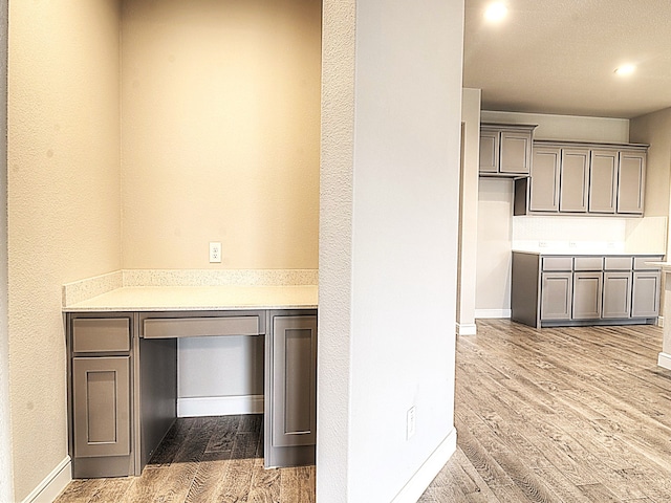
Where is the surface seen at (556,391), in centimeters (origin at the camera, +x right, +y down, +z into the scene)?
(159, 101, 350)

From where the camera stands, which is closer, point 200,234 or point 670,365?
point 200,234

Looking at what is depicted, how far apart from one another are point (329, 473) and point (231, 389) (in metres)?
1.43

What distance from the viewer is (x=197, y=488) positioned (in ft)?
6.94

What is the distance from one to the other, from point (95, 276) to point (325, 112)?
1.49 meters

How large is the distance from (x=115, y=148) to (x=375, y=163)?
1.67m

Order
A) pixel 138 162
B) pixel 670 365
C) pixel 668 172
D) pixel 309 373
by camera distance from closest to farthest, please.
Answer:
pixel 309 373
pixel 138 162
pixel 670 365
pixel 668 172

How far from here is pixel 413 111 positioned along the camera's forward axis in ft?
6.29

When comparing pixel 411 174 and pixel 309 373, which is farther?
pixel 309 373

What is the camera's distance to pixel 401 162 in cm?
183

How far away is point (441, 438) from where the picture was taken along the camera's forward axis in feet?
7.80

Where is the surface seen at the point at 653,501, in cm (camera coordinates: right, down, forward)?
(135, 106, 206)

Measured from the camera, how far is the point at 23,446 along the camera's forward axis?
70.5 inches

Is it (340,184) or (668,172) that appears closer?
(340,184)

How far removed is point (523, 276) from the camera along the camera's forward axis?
6086 millimetres

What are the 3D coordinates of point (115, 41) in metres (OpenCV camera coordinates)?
(-1.19, -1.14, 2.64)

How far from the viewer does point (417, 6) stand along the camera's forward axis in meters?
1.91

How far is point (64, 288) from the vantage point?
209 centimetres

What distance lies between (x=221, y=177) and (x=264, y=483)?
163 centimetres

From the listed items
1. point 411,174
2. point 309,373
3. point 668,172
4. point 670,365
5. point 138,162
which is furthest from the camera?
point 668,172

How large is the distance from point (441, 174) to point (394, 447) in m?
1.18

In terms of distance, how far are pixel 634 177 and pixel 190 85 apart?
5.83 m

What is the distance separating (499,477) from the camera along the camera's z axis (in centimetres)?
226
